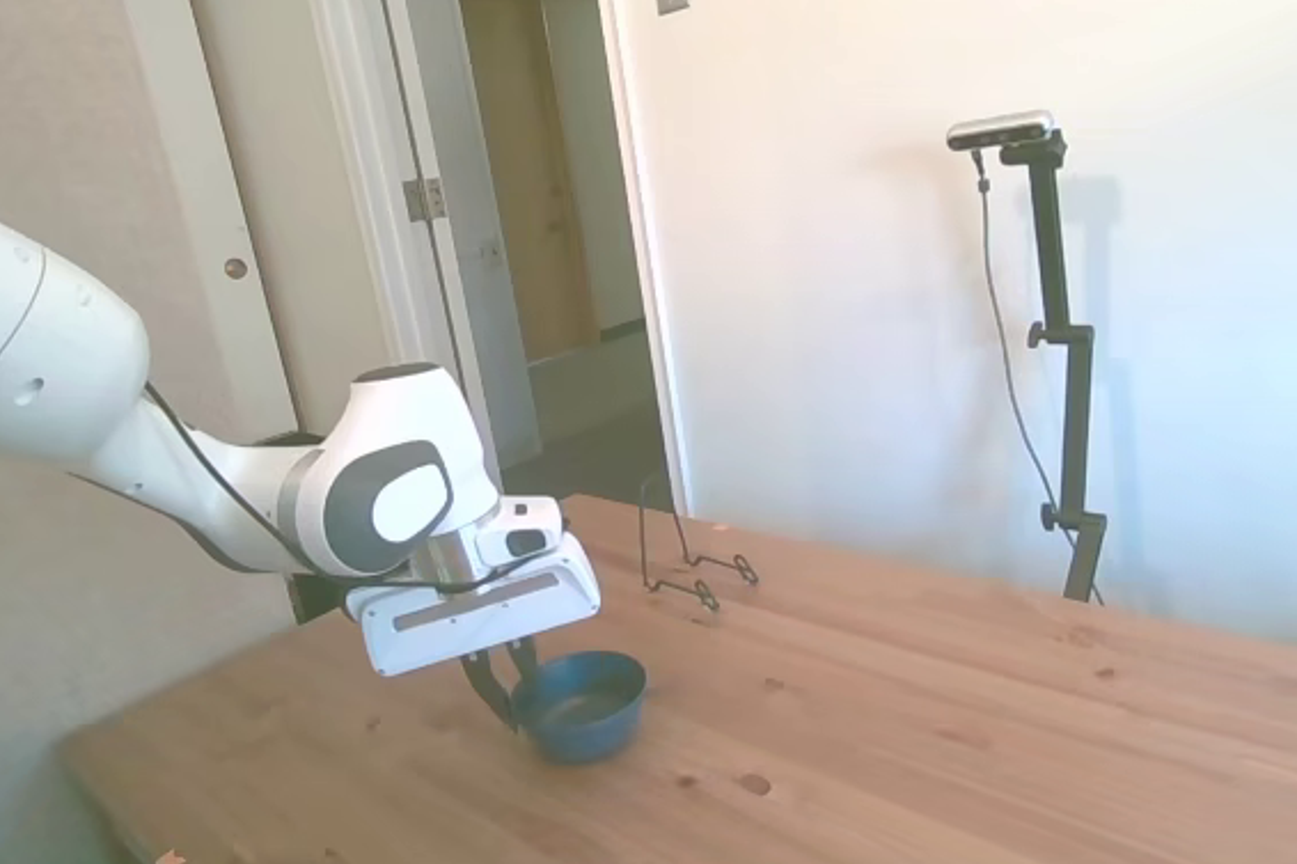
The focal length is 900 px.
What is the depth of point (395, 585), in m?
0.759
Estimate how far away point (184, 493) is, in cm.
63.4
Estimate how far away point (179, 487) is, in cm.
63.0
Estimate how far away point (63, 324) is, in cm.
45.6
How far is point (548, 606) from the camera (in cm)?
77.5
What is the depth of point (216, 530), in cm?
65.8
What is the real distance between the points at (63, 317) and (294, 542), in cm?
22.6
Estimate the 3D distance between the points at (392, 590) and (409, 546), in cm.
12.7
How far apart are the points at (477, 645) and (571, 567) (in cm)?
10.8
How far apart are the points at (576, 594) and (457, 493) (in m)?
0.141
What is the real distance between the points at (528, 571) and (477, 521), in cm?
6.8
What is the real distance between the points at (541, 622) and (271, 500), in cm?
24.8
